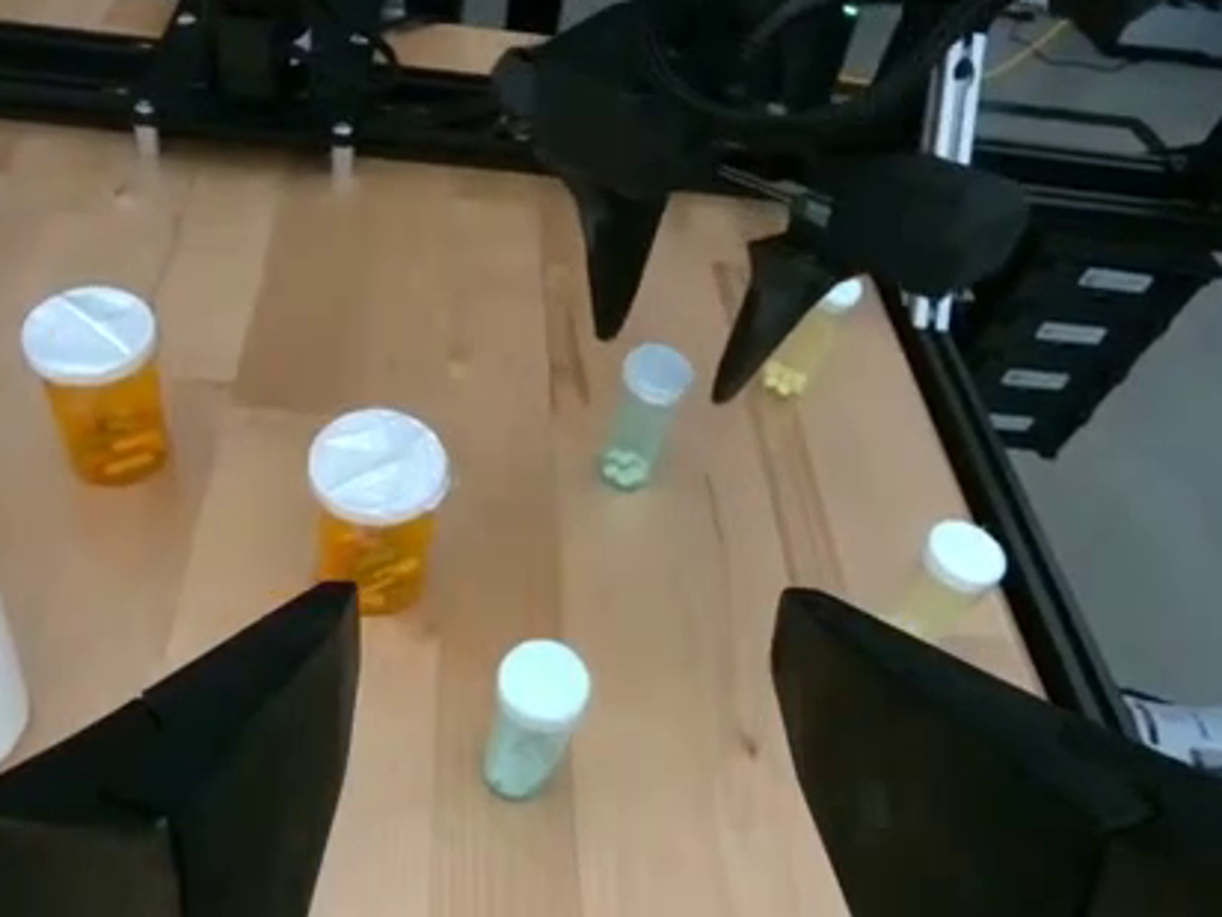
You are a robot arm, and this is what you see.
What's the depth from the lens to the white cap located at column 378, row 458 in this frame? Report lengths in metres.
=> About 0.316 m from the camera.
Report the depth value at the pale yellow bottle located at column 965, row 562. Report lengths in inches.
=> I'd estimate 12.9 in.
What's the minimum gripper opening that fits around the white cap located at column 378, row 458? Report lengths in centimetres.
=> About 4.4 cm.
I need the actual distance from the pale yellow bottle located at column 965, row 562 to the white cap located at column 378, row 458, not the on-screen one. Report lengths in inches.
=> roughly 8.0 in
